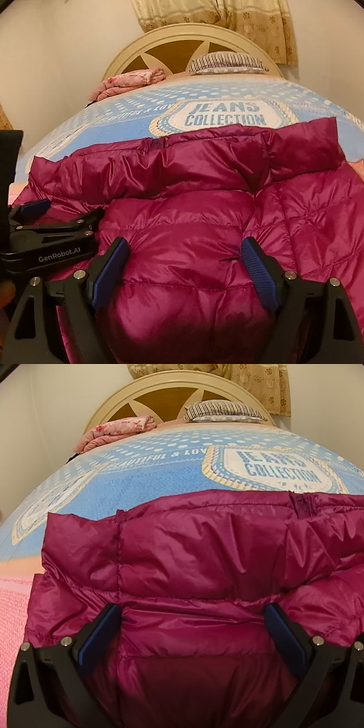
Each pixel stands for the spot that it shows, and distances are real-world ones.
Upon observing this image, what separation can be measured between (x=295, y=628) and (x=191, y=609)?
0.204 feet

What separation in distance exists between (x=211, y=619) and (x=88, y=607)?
89 mm

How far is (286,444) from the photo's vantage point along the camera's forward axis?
0.457 m

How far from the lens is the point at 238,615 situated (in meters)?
0.097

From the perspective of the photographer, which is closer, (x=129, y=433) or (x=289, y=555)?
(x=289, y=555)

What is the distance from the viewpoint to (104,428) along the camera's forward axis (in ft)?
2.808

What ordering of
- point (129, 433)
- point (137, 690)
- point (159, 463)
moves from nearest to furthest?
point (137, 690)
point (159, 463)
point (129, 433)

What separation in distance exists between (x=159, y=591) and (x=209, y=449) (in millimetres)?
423

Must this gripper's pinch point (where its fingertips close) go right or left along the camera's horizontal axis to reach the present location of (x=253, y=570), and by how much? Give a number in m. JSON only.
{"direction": "right", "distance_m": 0.037}

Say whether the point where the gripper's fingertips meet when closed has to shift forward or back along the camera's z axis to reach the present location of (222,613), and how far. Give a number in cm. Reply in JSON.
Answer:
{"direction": "back", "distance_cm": 3.1}

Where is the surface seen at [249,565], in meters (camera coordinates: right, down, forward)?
(0.040, 0.012, 0.096)

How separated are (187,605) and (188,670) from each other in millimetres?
40

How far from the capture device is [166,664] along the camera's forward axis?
7.8 centimetres

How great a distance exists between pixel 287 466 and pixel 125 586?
383 mm

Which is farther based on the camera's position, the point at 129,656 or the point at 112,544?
the point at 112,544

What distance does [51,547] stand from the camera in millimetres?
113

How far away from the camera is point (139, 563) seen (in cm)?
11.1

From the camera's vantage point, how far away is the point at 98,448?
82.1 centimetres

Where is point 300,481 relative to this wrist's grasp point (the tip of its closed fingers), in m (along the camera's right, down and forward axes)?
(0.217, -0.169, 0.123)

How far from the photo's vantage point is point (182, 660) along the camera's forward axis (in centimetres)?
7.9

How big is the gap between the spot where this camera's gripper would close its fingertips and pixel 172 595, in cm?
2.9

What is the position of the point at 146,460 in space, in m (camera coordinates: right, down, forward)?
(-0.092, -0.220, 0.396)

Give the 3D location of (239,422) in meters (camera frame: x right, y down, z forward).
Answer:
(0.396, -0.898, 0.946)

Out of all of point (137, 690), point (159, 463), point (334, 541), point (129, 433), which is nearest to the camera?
point (137, 690)

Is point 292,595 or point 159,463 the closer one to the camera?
point 292,595

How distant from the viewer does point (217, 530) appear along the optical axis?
3.91 inches

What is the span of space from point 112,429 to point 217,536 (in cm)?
118.4
